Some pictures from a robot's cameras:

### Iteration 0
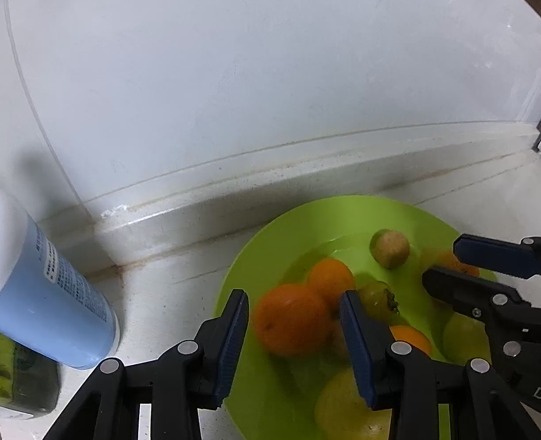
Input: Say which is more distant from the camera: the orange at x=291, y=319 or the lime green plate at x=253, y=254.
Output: The lime green plate, it's more distant.
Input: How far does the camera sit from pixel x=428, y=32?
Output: Its depth is about 14.6 cm.
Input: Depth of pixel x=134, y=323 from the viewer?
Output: It's 17.0 cm away.

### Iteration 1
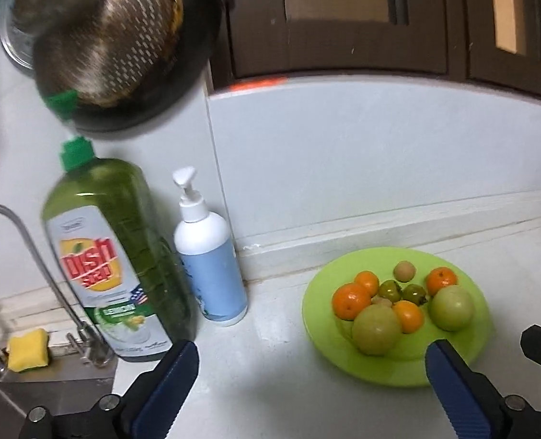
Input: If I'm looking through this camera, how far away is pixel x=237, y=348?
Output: The camera is 30.4 cm from pixel x=237, y=348.
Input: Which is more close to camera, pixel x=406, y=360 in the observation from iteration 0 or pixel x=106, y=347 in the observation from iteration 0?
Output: Closer: pixel x=406, y=360 in the observation from iteration 0
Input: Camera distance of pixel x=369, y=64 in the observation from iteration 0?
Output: That's 16.0 cm.
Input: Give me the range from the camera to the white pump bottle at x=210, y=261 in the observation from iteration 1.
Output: It's roughly 28.7 cm from the lens.
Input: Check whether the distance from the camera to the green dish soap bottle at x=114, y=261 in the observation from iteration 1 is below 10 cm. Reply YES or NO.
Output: NO
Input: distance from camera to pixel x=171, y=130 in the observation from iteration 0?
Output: It's 15.2 cm away.
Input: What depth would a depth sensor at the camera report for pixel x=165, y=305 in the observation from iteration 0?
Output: It's about 18.0 cm away.
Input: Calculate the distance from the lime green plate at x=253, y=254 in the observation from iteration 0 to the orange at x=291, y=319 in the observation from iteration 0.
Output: About 6.2 cm, straight-line.
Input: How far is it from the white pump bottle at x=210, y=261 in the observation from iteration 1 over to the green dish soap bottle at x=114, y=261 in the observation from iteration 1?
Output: Looks like 9.6 cm.
